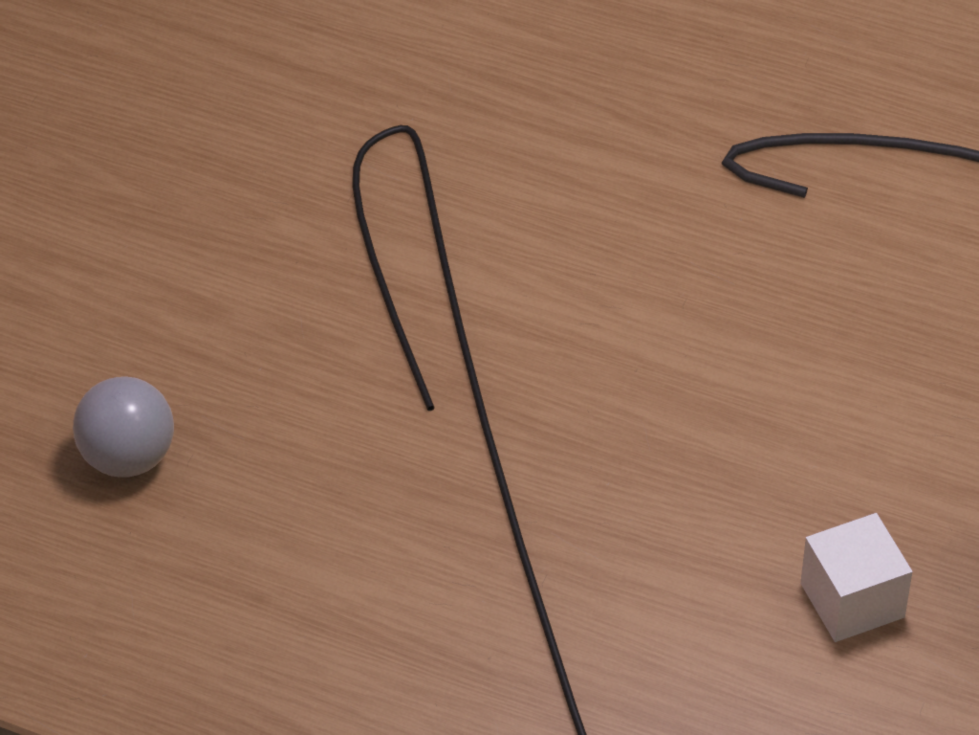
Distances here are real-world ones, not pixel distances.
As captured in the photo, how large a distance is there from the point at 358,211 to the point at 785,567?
0.268 metres

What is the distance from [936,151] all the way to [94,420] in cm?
41.4

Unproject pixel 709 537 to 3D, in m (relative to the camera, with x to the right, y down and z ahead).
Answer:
(0.092, 0.071, 1.309)

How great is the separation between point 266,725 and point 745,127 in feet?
1.273

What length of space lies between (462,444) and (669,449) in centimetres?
8.9

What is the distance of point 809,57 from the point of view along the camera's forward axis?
1.488 m

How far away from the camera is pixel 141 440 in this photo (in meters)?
1.304

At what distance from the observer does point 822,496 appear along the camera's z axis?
1.322 metres

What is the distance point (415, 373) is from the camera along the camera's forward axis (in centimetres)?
136.3

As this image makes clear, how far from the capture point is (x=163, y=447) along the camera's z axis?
1314 millimetres

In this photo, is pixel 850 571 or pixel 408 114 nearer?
pixel 850 571

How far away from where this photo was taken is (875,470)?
4.366 feet

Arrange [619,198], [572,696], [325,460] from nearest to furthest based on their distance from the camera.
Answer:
[572,696] < [325,460] < [619,198]

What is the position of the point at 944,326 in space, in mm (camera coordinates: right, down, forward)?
(200, -18, 1381)

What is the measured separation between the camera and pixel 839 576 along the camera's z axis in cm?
125.7

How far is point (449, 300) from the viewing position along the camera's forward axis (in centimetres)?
139.0

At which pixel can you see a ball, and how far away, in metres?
(123,427), 1.301 metres

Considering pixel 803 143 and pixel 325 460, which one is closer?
pixel 325 460
